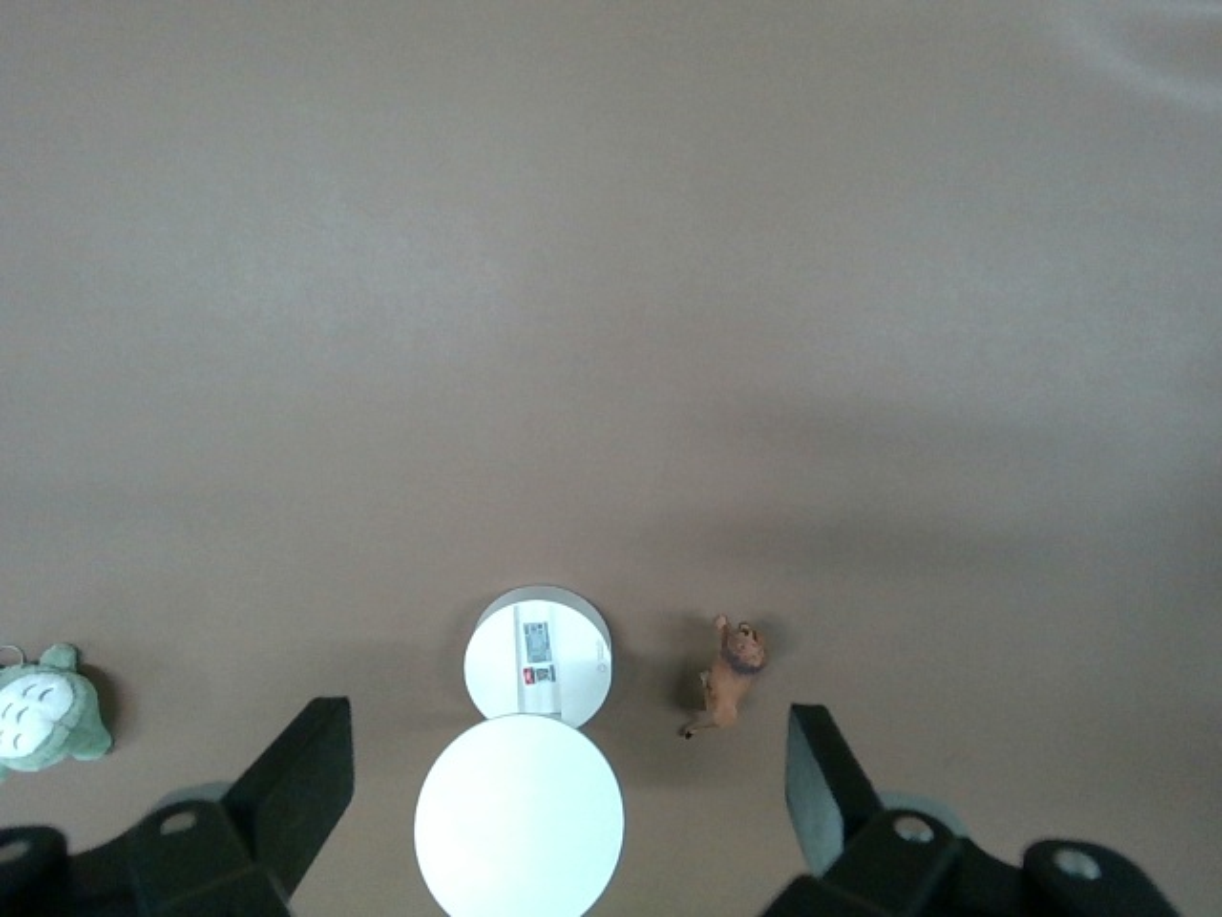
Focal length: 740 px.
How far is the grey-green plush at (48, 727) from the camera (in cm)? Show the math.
Real size ~ 7.9 cm
Opposite edges: (35, 665), (57, 763)
Size in pixels = sqrt((57 - 35)**2 + (763 - 665)**2) = 100 px
Depth = focal length * real size / size in pixels = 740 * 7.9 / 100 = 58.5 cm
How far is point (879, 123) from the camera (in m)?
0.558
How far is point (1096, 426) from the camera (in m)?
0.602
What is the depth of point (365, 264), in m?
0.565
